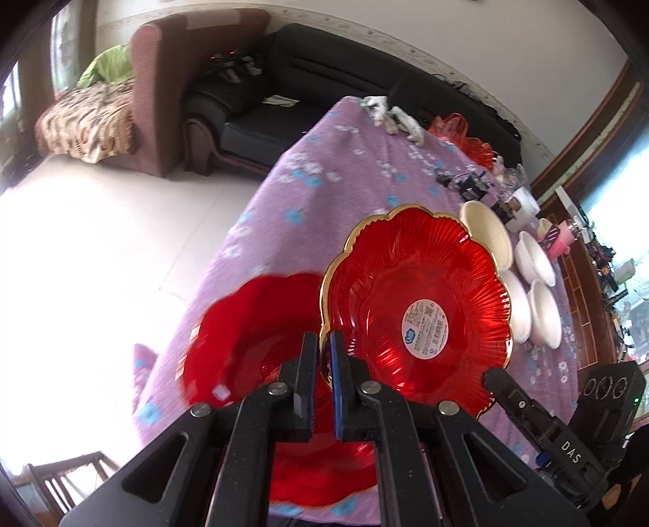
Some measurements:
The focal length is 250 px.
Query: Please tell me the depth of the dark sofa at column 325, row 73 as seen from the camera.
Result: roughly 1.123 m
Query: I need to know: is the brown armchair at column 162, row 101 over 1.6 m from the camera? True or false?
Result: false
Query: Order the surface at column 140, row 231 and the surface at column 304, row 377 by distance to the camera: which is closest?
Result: the surface at column 304, row 377
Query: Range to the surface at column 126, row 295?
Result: roughly 0.837 m
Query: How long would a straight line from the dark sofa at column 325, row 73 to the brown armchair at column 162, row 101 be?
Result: roughly 0.918 m
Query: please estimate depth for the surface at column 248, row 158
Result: roughly 1.109 m
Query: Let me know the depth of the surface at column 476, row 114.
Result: roughly 1.105 m
